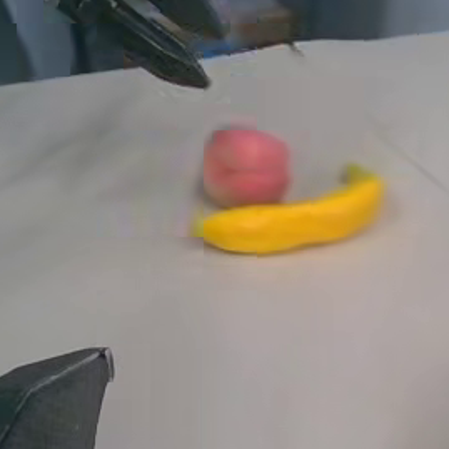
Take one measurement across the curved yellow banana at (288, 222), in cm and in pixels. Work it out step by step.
Real span: about 12.2 cm
Endpoints: (218, 247), (383, 189)
Span in the image = sqrt((383 - 218)^2 + (247 - 189)^2) = 175 px
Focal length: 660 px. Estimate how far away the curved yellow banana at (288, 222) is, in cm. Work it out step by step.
Distance = focal length * real span / span in the image = 660 * 12.2 / 175 = 46.0 cm
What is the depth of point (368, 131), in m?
0.565
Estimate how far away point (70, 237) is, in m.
0.428
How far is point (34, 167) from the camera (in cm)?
48.3
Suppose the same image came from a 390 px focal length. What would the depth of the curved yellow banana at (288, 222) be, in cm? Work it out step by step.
Distance = focal length * real span / span in the image = 390 * 12.2 / 175 = 27.2 cm
